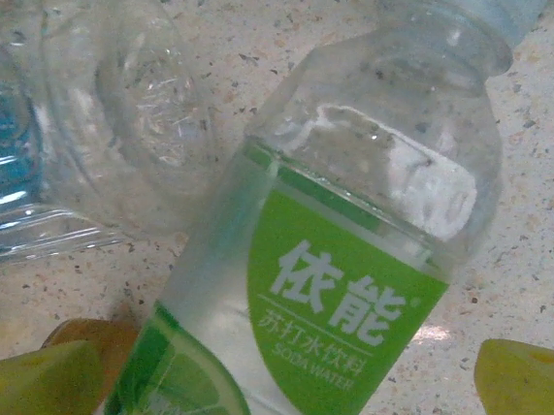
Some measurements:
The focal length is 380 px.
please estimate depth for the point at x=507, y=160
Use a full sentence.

The camera's distance to the point at x=507, y=160 comes out to 11.8 cm.

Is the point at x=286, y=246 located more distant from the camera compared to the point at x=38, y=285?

no

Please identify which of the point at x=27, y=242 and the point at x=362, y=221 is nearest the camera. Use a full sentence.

Checking the point at x=27, y=242 against the point at x=362, y=221, the one with less depth is the point at x=362, y=221.

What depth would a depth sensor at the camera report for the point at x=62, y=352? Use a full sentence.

The camera's distance to the point at x=62, y=352 comes out to 8.2 cm.

